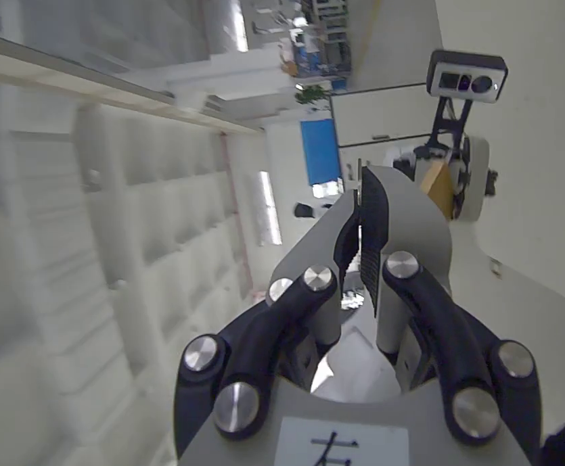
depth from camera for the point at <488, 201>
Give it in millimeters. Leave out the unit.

493

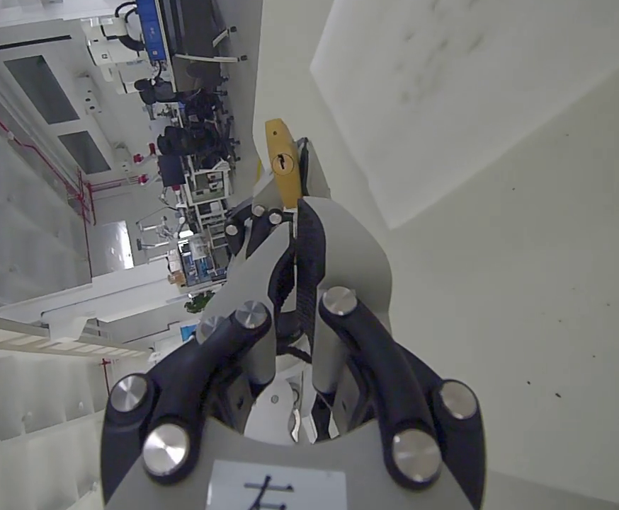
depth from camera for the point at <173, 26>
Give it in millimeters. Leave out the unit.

2644

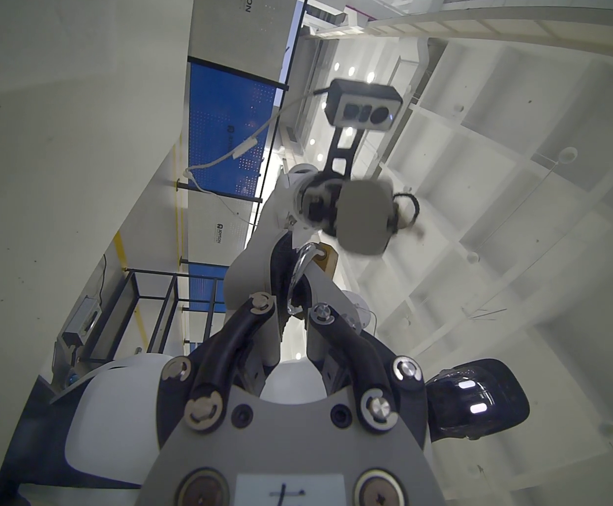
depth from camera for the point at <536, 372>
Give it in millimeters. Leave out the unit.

3016

